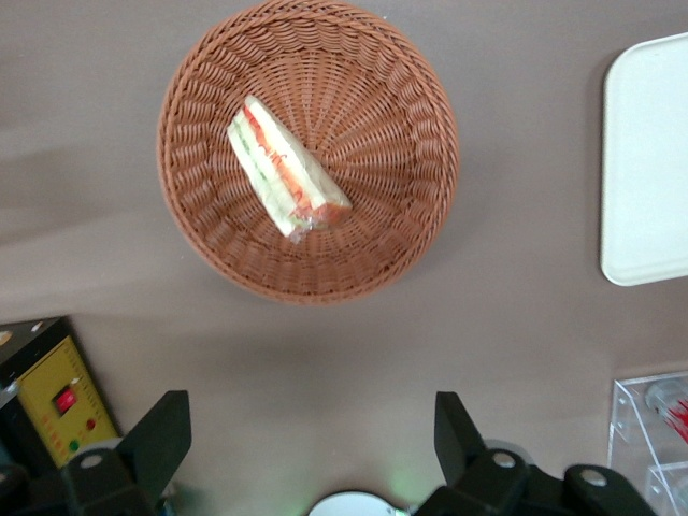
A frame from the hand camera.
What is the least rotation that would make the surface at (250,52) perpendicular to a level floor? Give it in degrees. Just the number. 26
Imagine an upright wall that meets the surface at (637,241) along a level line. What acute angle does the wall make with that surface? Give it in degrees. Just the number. 89
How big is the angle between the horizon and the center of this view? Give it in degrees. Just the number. 68
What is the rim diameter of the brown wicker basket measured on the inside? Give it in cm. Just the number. 27.3
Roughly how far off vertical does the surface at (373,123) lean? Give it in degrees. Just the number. 87
